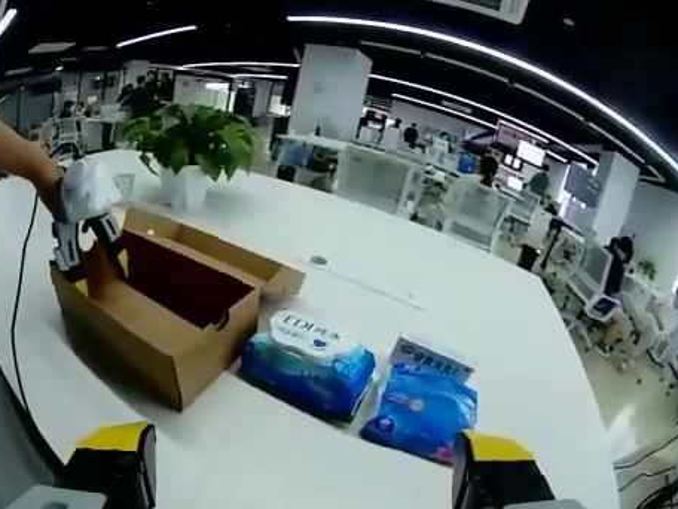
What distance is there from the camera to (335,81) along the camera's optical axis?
544.0 centimetres

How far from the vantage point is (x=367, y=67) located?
565.1cm

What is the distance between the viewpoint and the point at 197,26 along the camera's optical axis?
4028 millimetres

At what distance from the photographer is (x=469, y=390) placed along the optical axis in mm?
333

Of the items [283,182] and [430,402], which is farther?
[283,182]

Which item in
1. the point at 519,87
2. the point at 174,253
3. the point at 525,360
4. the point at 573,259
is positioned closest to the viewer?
the point at 174,253

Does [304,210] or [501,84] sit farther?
[501,84]

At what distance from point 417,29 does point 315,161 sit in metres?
2.61

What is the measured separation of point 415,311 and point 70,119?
6433 millimetres

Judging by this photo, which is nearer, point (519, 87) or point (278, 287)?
point (278, 287)

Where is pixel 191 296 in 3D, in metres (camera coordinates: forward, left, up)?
(0.418, 0.214, -0.059)

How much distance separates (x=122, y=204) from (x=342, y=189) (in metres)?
1.56

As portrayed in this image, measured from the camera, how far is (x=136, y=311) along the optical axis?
395 mm

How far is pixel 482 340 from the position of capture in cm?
55.3

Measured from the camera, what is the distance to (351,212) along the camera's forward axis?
3.577 ft

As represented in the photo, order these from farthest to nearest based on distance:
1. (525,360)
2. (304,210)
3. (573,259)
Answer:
(573,259) > (304,210) > (525,360)

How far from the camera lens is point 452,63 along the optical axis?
462.9 centimetres

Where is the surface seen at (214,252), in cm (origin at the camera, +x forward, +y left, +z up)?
(56.9, 23.6, 0.7)

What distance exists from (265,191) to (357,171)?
3.539ft

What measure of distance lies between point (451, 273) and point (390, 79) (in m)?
6.14

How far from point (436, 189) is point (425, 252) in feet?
8.27

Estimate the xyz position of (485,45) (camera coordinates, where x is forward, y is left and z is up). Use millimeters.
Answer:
(3237, -2054, 2866)

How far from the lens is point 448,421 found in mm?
297
